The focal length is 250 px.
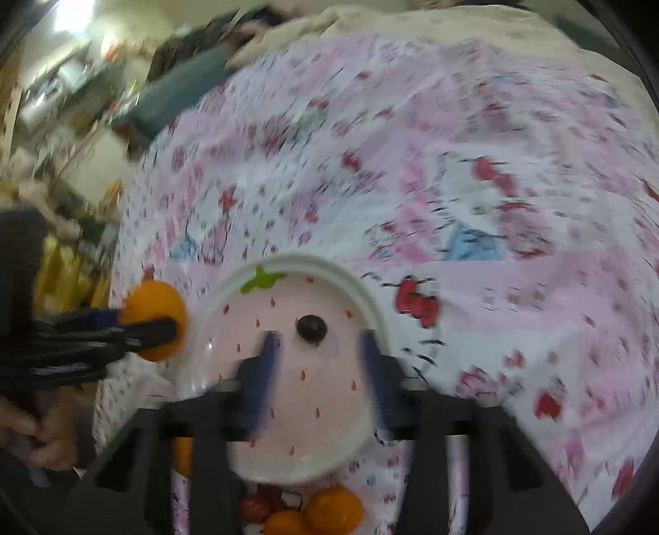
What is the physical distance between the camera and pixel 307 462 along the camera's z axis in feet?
0.47

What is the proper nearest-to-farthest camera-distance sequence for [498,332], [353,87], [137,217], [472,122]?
[498,332], [472,122], [353,87], [137,217]

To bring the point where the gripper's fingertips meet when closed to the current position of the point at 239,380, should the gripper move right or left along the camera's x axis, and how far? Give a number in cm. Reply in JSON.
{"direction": "left", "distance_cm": 2.9}

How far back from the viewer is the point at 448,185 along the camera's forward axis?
222 millimetres

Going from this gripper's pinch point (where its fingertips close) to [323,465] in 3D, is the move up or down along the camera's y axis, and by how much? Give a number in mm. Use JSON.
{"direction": "down", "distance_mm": 92}

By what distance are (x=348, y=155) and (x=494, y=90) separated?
0.23m

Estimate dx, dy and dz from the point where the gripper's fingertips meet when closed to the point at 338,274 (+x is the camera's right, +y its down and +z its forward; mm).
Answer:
(15, -36, 84)

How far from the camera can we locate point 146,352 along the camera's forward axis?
148 millimetres

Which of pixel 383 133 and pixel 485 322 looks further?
pixel 383 133

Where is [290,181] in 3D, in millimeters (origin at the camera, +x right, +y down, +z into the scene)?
(-33, -110, 286)

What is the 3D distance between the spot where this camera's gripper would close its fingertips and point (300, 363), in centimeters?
8.9

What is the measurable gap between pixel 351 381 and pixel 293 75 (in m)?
0.55

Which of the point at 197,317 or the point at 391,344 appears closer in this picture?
the point at 391,344

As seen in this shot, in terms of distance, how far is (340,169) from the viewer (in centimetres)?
26.3

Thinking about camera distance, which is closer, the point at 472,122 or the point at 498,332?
the point at 498,332

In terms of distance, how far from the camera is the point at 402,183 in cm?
24.7

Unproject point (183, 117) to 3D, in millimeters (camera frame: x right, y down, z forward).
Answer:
(-269, -311, 383)

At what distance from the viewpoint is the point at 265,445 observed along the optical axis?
0.17 metres

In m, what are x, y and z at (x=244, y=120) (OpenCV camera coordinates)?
(-0.124, -0.255, 0.355)

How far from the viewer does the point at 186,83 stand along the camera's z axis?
41.4 centimetres

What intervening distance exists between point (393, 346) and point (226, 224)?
0.24 metres

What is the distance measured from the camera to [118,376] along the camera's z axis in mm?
247

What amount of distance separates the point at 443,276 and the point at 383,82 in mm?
305

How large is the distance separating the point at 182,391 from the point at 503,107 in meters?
0.47

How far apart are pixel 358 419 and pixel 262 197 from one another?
25.3 centimetres

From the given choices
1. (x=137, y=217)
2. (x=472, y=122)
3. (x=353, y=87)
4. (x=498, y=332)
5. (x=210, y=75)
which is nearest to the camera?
(x=498, y=332)

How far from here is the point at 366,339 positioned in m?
0.11
